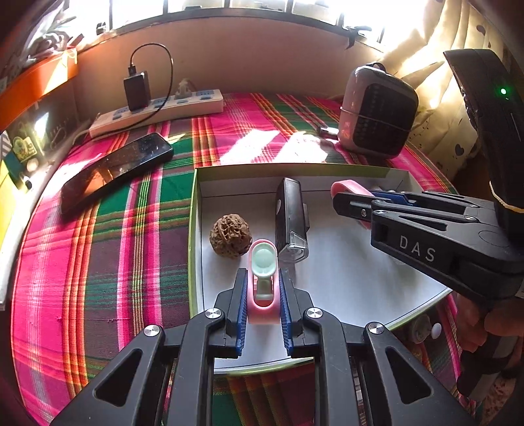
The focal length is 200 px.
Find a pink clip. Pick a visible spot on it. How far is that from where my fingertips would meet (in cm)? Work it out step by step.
Where the fingertips would meet: pixel (261, 275), depth ≈ 13.1 cm
Pink clip: pixel (262, 306), depth ≈ 9.9 cm
Ahead = object depth - fingertip depth = 9.9 - 13.1 = -3.2 cm
Right of the fingertips ≈ 0.1 cm
Down from the fingertips ≈ 0.9 cm
Distance = √(ahead² + right² + down²) = √((-3.2)² + 0.1² + 0.9²) = 3.3 cm
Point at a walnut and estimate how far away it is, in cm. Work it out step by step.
Location: (230, 237)
Edge pixels: (210, 242), (249, 231)
Size in pixels = √((249 - 210)² + (242 - 231)²) = 41 px
Physical size ≈ 2.7 cm
Distance from the camera = focal length × physical size / size in pixels = 200 × 2.7 / 41 = 13.2 cm
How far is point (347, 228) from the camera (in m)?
0.172
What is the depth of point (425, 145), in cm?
49.0
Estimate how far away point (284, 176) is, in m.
0.173
